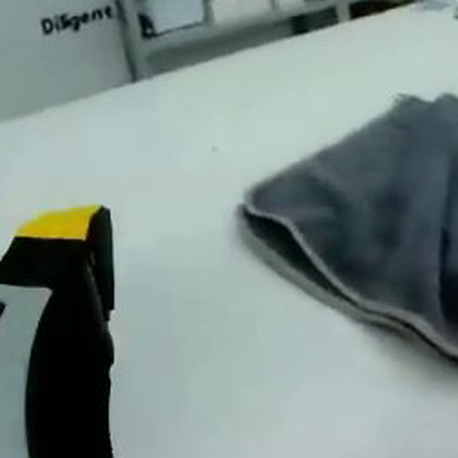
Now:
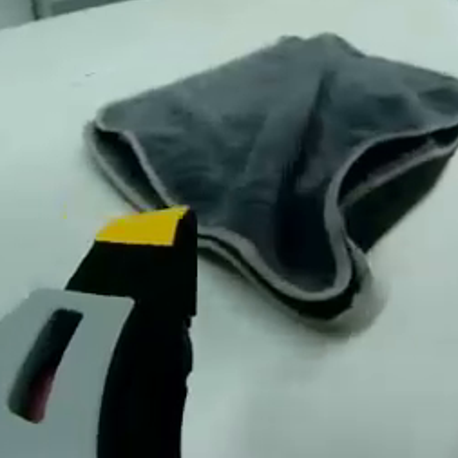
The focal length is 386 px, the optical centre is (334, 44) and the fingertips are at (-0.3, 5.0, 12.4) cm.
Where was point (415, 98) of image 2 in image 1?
out of view
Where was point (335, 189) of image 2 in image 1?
out of view
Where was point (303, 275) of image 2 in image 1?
out of view
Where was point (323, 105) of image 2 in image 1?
[454, 177]
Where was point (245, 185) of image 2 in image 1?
[403, 262]
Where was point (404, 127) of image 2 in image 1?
out of view
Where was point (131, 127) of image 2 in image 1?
[284, 211]
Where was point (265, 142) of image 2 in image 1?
[413, 220]
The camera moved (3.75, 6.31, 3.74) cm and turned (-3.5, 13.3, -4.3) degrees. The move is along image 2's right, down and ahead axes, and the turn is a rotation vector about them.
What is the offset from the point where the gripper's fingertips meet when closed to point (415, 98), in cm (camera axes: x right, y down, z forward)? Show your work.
Match in image 1: out of view, so can't triangulate
Depth ≈ 37.9 cm
Right of the camera ≈ 8.1 cm
Down from the camera ≈ 5.5 cm
Offset = (right, down, depth) - fingertips = (8.1, 5.5, 37.9) - (-0.3, 5.0, 12.4) = (8.4, 0.5, 25.5) cm
Would closing now pinch that exact spot? no
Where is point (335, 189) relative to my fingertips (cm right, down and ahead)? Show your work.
Match in image 1: out of view, so can't triangulate
Depth ≈ 19.8 cm
Right of the camera ≈ 0.1 cm
Down from the camera ≈ 7.8 cm
Offset = (right, down, depth) - fingertips = (0.1, 7.8, 19.8) - (-0.3, 5.0, 12.4) = (0.4, 2.8, 7.4) cm
Would closing now pinch that exact spot? no
